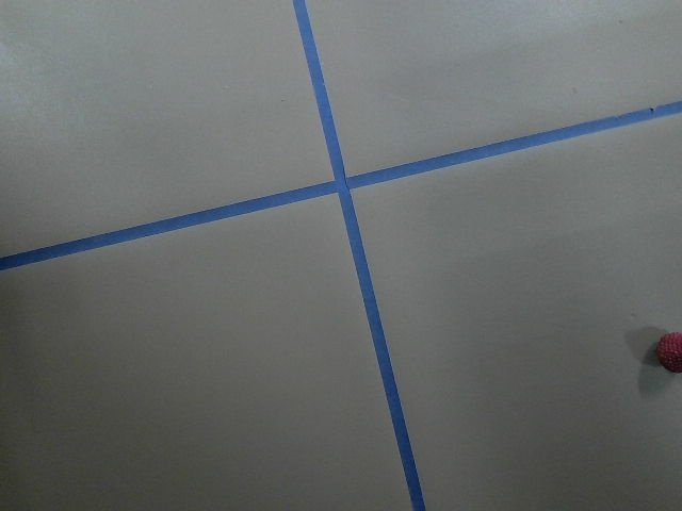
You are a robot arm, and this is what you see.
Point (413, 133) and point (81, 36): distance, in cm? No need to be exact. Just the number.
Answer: 28
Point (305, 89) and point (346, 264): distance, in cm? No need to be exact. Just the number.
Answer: 15
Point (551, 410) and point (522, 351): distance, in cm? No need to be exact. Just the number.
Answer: 5
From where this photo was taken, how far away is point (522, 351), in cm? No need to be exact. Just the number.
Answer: 40
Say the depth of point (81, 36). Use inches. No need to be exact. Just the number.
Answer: 16
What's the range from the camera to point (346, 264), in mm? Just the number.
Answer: 401
